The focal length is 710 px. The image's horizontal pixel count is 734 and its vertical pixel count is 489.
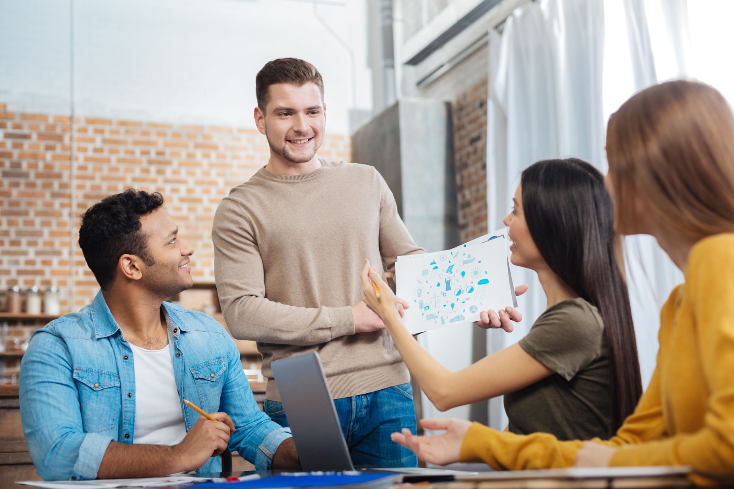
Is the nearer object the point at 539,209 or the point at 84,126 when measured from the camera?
the point at 539,209

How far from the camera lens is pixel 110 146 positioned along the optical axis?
5.82m

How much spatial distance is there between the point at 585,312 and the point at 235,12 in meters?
5.63

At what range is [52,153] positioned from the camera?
5.70m

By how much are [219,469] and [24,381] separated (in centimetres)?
59

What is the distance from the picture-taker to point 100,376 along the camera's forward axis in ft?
5.86

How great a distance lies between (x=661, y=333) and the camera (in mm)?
1127

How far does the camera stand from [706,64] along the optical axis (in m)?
3.11

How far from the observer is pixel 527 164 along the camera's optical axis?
14.8ft

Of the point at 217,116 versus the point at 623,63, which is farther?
the point at 217,116

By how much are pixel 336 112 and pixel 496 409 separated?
3133 millimetres

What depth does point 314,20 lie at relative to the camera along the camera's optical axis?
6.48 metres

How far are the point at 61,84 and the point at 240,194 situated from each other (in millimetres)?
4399

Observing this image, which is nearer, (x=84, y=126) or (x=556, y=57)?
(x=556, y=57)

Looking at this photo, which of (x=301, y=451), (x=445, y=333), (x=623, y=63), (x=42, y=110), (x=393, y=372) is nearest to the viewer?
(x=301, y=451)

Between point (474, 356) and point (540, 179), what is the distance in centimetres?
350

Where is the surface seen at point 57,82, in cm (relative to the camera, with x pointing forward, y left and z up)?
(576, 251, 132)

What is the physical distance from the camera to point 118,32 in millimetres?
5927

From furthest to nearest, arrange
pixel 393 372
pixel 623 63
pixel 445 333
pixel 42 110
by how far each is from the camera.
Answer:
pixel 42 110 > pixel 445 333 > pixel 623 63 > pixel 393 372

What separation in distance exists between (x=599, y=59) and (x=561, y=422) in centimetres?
297

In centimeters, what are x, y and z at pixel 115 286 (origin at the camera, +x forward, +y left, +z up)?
(202, 72, -12)

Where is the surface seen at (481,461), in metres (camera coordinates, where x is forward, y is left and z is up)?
(1.21, -0.20, -0.37)

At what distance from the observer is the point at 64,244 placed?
18.4 ft
